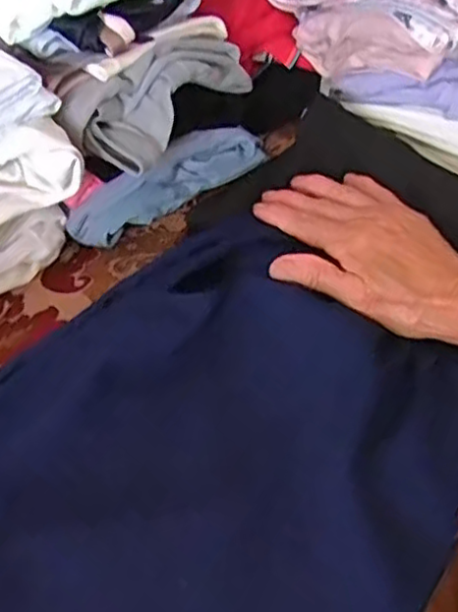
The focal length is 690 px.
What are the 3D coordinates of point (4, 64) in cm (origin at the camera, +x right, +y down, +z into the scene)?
(-13.9, -14.9, 41.7)

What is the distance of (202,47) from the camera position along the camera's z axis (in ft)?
1.68

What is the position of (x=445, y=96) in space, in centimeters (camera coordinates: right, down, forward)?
(16.5, -16.0, 52.0)

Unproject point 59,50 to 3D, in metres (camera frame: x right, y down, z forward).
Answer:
(-0.117, -0.176, 0.467)

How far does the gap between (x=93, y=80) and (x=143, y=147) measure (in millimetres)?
59

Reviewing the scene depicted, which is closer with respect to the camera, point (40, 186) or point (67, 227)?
point (40, 186)

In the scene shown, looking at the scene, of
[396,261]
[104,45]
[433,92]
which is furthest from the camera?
[433,92]

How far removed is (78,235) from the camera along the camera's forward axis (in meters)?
0.49

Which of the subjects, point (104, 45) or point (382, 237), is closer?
point (382, 237)

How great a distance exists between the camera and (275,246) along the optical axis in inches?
17.46

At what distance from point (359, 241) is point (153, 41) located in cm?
21.6

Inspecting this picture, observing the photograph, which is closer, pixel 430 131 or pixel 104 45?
pixel 104 45

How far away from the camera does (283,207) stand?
0.46m

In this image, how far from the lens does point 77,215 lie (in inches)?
19.19

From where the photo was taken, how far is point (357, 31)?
1.807 ft

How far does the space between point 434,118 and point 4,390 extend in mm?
373

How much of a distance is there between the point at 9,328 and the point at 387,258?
0.24m

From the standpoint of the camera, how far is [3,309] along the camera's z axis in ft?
1.50

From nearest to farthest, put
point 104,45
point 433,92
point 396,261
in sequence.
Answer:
1. point 396,261
2. point 104,45
3. point 433,92

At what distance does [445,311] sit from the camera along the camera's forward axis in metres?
0.39

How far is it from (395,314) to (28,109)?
259 millimetres

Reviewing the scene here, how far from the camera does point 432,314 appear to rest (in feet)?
1.30

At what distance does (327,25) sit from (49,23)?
244mm
